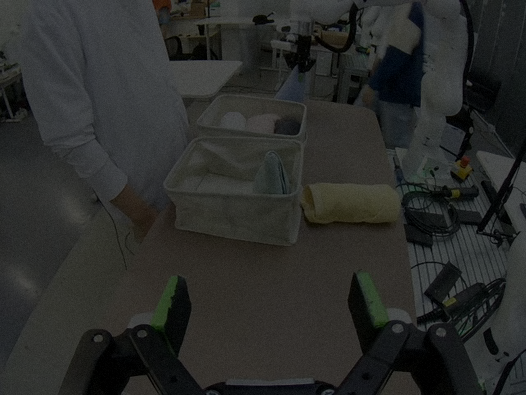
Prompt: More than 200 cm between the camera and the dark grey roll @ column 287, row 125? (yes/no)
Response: no

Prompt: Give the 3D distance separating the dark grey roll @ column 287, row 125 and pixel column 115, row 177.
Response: 50 cm

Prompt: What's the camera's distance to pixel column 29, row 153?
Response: 258 cm

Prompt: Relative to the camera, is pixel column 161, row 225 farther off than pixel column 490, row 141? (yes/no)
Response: no

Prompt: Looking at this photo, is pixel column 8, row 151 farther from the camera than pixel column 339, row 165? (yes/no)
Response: yes

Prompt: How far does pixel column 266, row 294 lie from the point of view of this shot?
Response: 55 cm

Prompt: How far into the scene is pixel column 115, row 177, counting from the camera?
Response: 66 cm

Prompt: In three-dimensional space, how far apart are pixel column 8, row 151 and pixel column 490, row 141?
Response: 606 cm

